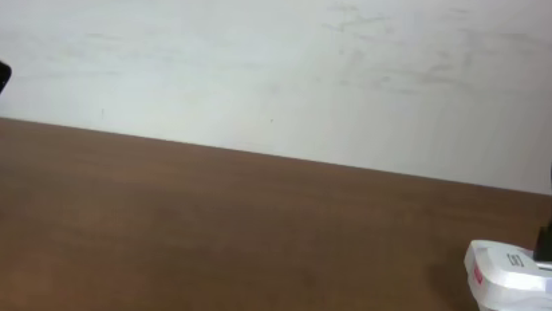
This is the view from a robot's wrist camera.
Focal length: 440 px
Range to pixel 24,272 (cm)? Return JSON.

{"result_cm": 35.6}

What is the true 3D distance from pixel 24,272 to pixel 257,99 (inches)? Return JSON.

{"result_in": 14.7}

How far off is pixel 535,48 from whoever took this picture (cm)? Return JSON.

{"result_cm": 55.1}

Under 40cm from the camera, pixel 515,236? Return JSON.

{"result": false}

